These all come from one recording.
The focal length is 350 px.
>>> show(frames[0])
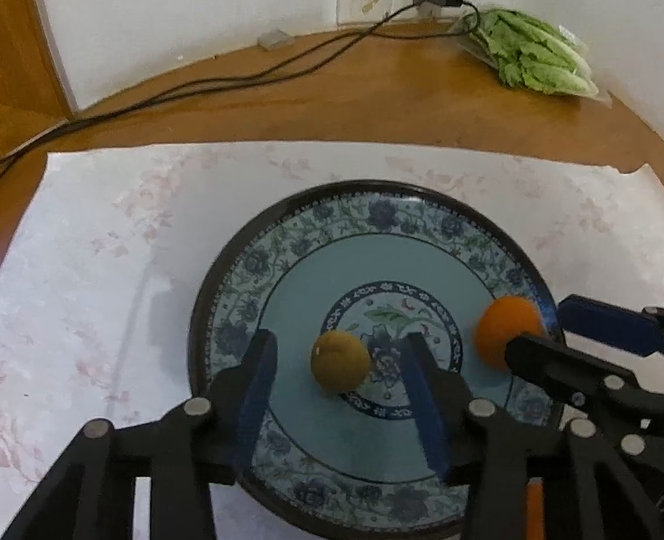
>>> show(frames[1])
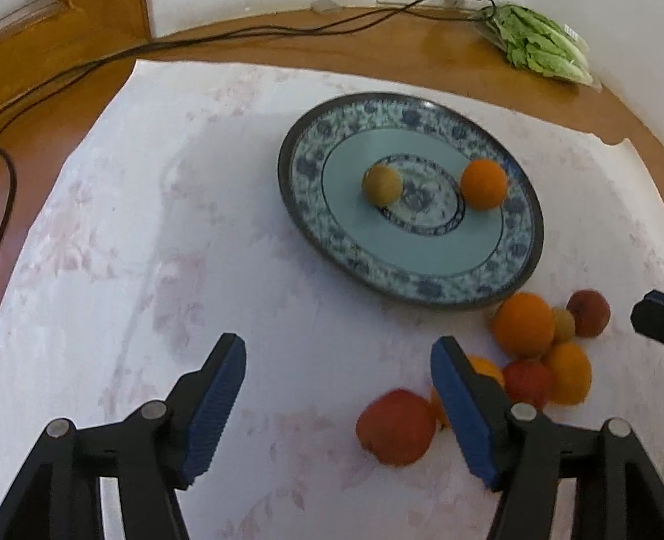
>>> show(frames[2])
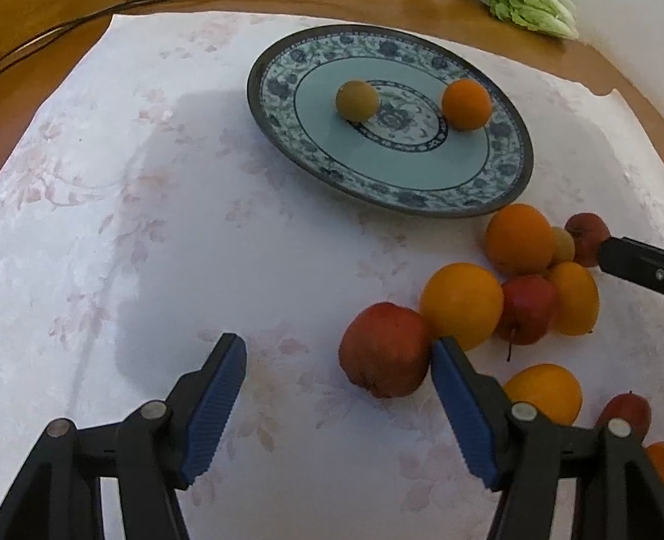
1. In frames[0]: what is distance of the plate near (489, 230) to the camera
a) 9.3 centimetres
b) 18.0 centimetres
b
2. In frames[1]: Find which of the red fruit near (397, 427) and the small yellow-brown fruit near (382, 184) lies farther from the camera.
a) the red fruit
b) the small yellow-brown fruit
b
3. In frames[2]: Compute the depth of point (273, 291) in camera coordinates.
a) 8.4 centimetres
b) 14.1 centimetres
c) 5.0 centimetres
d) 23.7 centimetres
b
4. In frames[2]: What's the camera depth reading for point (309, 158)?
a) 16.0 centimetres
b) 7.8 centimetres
a
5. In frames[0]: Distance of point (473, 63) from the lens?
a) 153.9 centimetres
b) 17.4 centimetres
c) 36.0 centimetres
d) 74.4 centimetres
c
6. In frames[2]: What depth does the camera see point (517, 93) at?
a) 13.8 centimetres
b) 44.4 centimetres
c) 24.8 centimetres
c
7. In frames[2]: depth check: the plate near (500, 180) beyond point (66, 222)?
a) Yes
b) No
a
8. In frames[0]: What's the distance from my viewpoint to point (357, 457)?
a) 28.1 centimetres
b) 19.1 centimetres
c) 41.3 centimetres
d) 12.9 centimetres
d
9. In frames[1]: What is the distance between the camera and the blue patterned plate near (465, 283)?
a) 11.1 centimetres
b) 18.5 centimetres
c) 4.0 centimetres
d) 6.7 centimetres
b
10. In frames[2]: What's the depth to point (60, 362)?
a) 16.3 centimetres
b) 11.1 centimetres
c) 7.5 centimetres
b
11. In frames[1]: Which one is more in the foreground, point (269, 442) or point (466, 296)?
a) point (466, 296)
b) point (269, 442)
b
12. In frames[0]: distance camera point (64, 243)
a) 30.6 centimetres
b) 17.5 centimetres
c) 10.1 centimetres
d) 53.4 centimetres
b
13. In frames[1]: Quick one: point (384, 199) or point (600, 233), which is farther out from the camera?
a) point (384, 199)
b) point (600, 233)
b
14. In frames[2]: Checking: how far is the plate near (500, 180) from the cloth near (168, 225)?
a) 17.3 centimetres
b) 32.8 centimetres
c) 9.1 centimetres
a
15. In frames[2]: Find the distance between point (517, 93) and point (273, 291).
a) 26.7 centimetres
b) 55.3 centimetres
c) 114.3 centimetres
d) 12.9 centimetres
a
